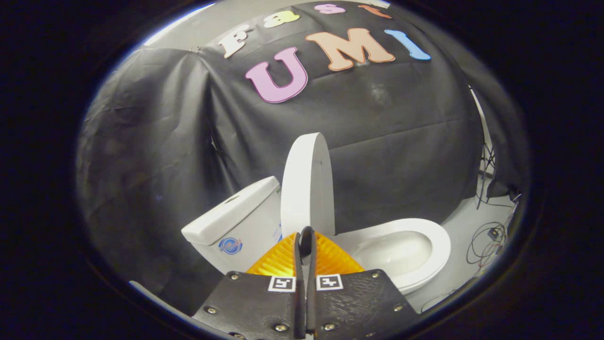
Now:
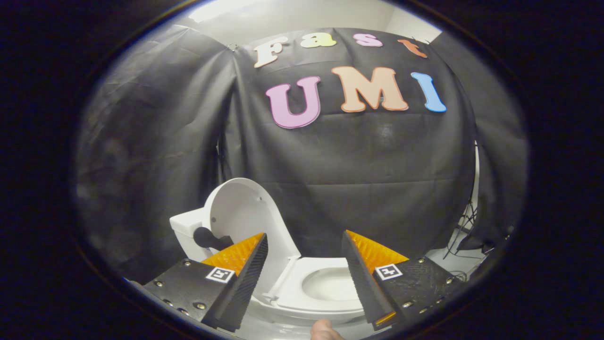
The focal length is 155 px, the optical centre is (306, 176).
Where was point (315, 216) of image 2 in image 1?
[338, 185]
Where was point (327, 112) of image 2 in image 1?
[315, 76]
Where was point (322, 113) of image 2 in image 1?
[310, 78]
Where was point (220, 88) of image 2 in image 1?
[196, 86]
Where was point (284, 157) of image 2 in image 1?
[286, 131]
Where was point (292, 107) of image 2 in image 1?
[278, 81]
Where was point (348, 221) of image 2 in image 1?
[373, 182]
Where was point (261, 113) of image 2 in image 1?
[247, 96]
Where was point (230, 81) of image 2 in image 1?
[204, 77]
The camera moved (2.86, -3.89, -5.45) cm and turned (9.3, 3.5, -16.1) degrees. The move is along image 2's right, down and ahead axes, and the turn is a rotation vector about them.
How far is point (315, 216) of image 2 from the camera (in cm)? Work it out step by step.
Match in image 1: (338, 185)
Lens distortion: too large to triangulate
Depth by eye ≈ 79.2 cm
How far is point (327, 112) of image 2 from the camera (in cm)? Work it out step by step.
Match in image 1: (315, 76)
Lens distortion: too large to triangulate
Depth by eye ≈ 72.0 cm
